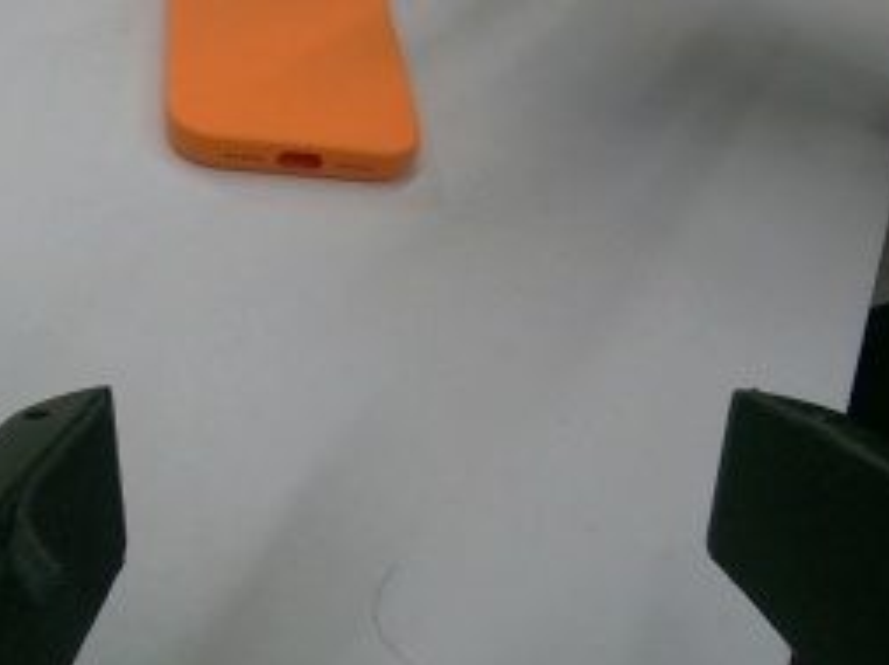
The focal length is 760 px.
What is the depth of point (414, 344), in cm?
19.8
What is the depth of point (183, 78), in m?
0.220
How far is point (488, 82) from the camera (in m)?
0.272
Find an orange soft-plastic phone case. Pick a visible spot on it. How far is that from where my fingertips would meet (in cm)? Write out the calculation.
Where the fingertips would meet: at (404, 470), depth ≈ 11.4 cm
Orange soft-plastic phone case: at (285, 82), depth ≈ 22.9 cm
Ahead = object depth − fingertip depth = 22.9 − 11.4 = 11.5 cm
Right of the fingertips ≈ -2.6 cm
Down from the fingertips ≈ -11.0 cm
Distance = √(ahead² + right² + down²) = √(11.5² + (-2.6)² + (-11.0)²) = 16.1 cm
